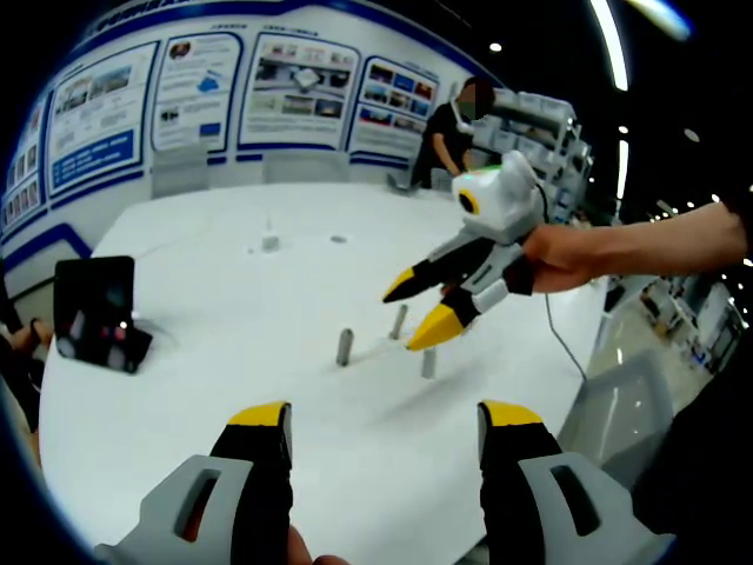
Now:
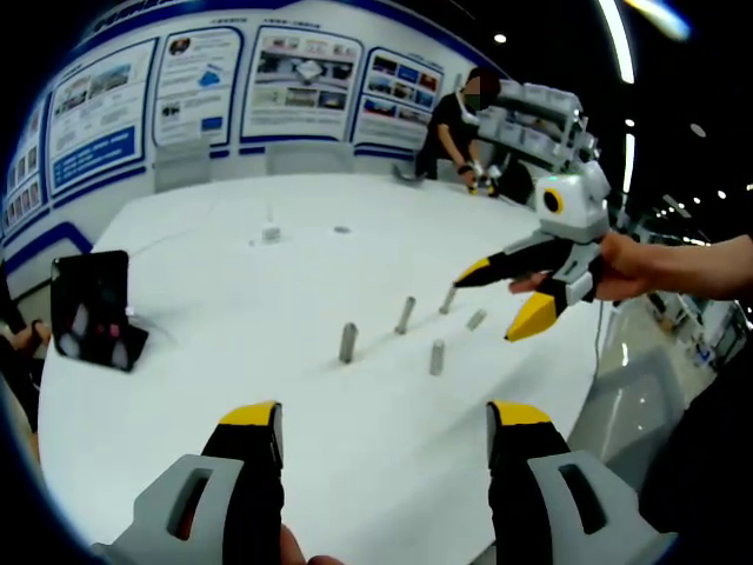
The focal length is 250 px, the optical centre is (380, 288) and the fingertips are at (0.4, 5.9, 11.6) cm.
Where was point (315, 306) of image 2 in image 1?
[313, 312]
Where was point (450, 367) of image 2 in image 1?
[442, 369]
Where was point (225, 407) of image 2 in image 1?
[228, 408]
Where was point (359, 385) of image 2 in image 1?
[356, 388]
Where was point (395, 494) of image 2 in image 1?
[393, 491]
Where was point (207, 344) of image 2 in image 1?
[210, 348]
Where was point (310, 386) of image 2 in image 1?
[309, 388]
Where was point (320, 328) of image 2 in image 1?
[318, 333]
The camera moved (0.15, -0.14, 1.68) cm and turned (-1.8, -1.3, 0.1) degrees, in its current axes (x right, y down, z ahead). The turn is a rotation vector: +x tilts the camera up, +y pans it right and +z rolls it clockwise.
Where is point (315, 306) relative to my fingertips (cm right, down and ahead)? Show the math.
Match in image 1: (313, 312)
Lens distortion: small
Without the rotation = (313, 312) rotated by (1.8, 1.3, -0.1) degrees = (319, 304)
Parallax in x = 319 - 315 = 4 px, too small to triangulate
Depth by eye ≈ 35.0 cm
Right of the camera ≈ -9.3 cm
Down from the camera ≈ 2.6 cm
From the fingertips = (right, down, depth) - fingertips = (-9.3, 2.6, 35.0) - (0.4, 5.9, 11.6) = (-9.7, -3.3, 23.4) cm
If I closed now, would that point be between the fingertips? no
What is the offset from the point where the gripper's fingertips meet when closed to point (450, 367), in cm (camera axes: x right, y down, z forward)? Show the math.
Match in image 1: (442, 369)
Lens distortion: small
Without the rotation = (442, 369) rotated by (1.8, 1.3, -0.1) degrees = (448, 361)
Parallax in y = 361 - 367 = -6 px, too small to triangulate
Depth by eye ≈ 30.8 cm
Right of the camera ≈ 9.2 cm
Down from the camera ≈ 10.3 cm
From the fingertips = (right, down, depth) - fingertips = (9.2, 10.3, 30.8) - (0.4, 5.9, 11.6) = (8.8, 4.4, 19.2) cm
If I closed now, would that point be between the fingertips? no
